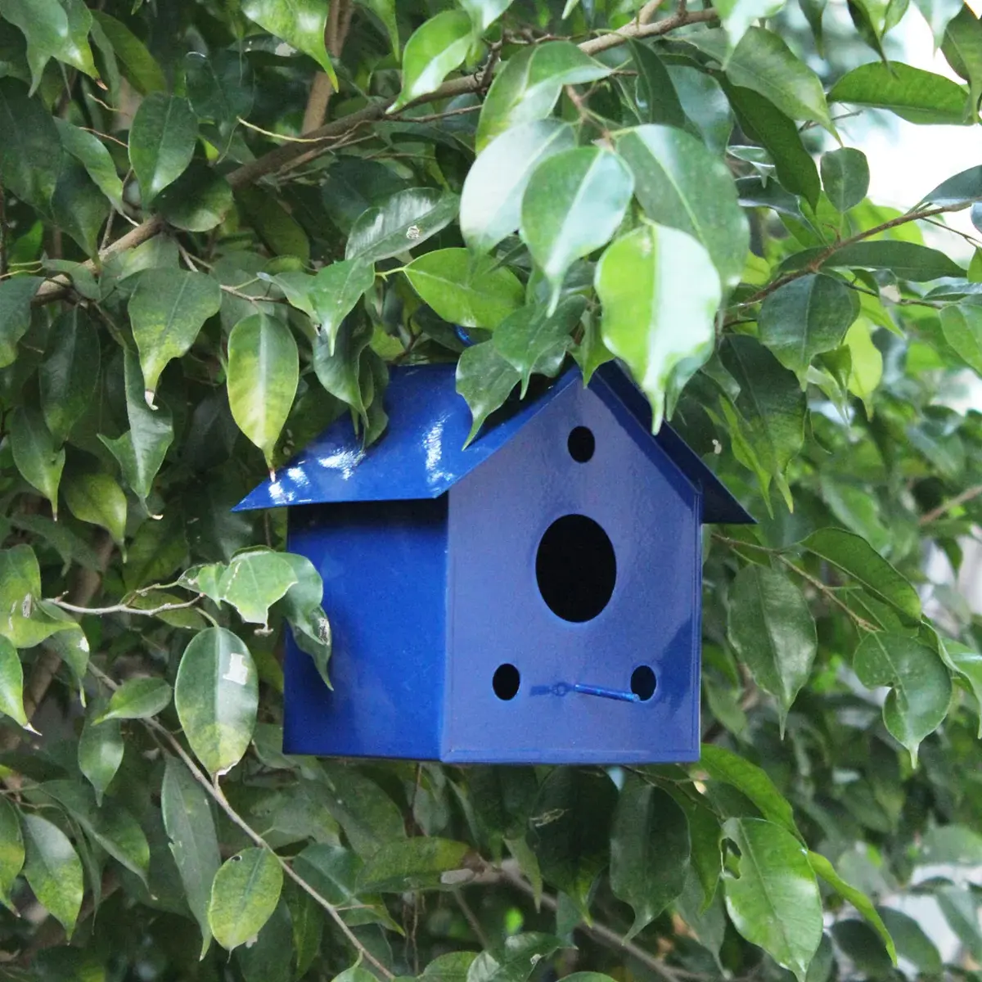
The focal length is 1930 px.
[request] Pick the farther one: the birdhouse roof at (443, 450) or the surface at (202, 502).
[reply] The surface at (202, 502)
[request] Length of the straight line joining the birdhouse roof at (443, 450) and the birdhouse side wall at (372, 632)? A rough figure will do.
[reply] 9 cm
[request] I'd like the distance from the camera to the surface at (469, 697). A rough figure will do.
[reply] 82 cm
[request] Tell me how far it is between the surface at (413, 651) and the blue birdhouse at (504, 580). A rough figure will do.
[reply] 5 cm
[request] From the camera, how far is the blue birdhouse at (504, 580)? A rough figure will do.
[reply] 84 cm
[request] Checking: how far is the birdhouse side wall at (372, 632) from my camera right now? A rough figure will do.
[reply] 85 cm
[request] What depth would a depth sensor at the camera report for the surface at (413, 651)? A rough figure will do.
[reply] 83 cm
